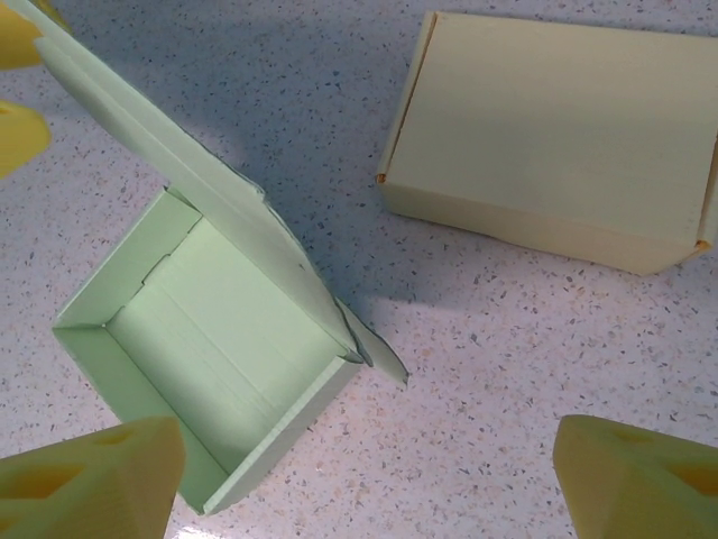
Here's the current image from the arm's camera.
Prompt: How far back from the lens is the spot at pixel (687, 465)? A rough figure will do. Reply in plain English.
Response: Roughly 7 centimetres from the viewpoint.

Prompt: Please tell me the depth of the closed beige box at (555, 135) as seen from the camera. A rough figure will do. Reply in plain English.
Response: 21 centimetres.

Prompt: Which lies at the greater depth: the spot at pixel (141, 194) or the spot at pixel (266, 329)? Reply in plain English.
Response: the spot at pixel (141, 194)

